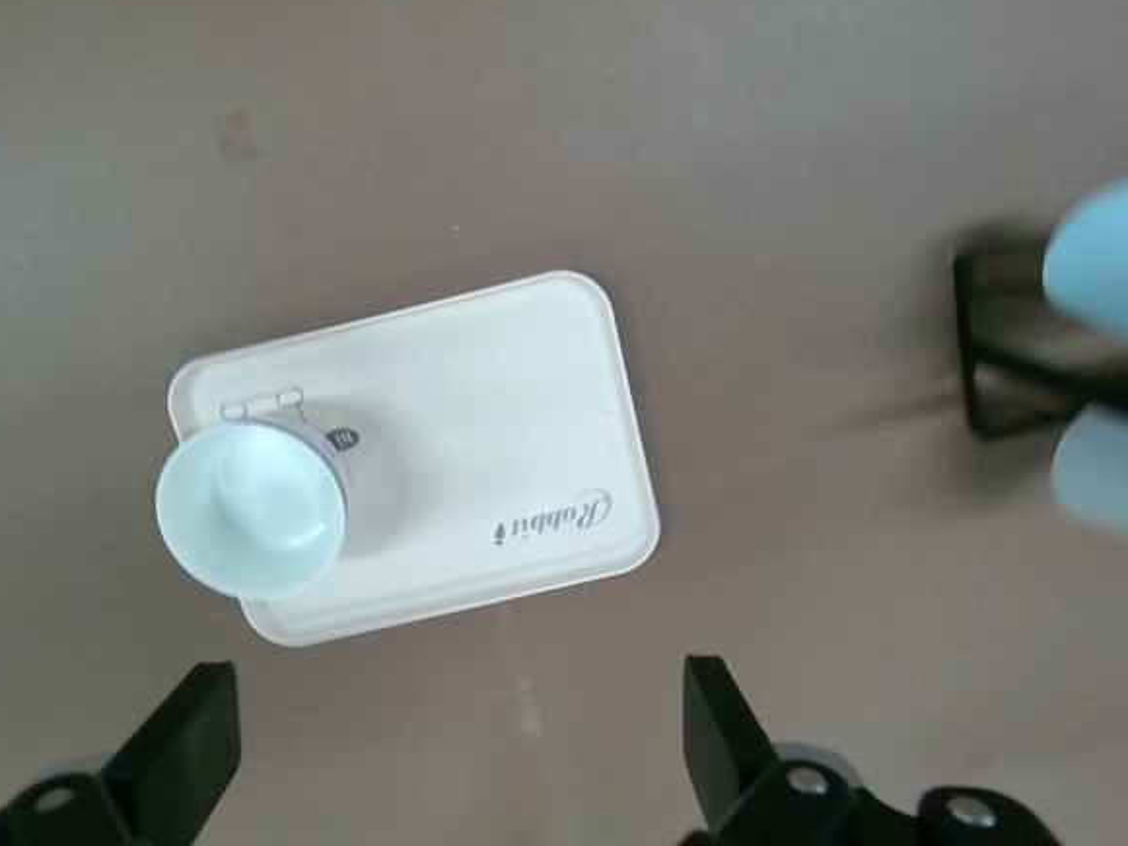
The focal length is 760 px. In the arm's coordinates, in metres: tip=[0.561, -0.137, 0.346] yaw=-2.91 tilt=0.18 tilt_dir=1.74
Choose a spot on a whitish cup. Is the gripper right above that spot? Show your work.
Whitish cup: at (251, 508)
Going straight down, the gripper lands at: (501, 342)
Offset right in the image ≈ -0.175 m
Offset up in the image ≈ -0.110 m
Image right, in the arm's axes = (cos(yaw), sin(yaw)) = (cos(-2.91), sin(-2.91)) = (-0.973, -0.230)
Image up, in the arm's axes = (-sin(yaw), cos(yaw)) = (0.230, -0.973)
Move = offset right × image right + offset up × image up = -0.175 × (-0.973, -0.230) + (-0.110) × (0.230, -0.973) = (0.145, 0.147) m
New position = tip + move = (0.561, -0.137) + (0.145, 0.147) = (0.706, 0.010) m
Length of the move = √(0.145² + 0.147²) = 0.206 m
Lined up (within 0.02 m)? 0.206 ≥ 0.02, so no
